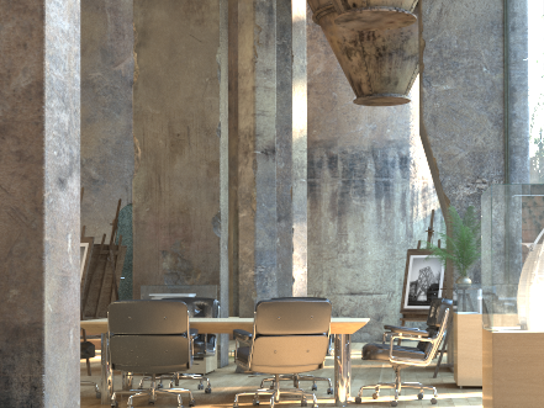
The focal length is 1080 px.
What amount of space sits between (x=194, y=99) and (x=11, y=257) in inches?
287

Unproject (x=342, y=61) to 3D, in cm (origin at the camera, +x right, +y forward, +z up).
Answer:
(100, 1558, 203)

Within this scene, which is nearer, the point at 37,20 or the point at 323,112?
the point at 37,20

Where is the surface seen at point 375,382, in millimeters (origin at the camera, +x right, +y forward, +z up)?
(1064, 11040, -1837)

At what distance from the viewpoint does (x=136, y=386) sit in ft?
35.1

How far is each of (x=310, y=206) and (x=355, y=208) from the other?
83 cm

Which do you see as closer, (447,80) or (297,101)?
(447,80)

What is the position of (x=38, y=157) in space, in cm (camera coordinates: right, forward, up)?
(-136, 635, 27)

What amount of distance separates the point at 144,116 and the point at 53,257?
281 inches

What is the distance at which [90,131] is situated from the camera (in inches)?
804

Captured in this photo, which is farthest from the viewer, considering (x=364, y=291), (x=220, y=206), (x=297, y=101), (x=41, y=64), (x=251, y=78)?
(x=364, y=291)

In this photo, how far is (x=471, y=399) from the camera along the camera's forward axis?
9.30m

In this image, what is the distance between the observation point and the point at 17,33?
6.42m

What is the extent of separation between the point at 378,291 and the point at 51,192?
13511 mm

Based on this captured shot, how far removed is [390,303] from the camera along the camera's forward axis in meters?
19.5

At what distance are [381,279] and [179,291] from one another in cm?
2086

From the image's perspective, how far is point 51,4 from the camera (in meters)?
6.53

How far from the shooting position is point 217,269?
43.3 ft

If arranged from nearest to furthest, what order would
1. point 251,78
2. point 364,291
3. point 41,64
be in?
1. point 41,64
2. point 251,78
3. point 364,291

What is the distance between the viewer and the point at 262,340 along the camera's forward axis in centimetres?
821

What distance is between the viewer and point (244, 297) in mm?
12355

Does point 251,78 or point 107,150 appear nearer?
point 251,78

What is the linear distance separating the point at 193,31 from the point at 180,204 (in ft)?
6.99
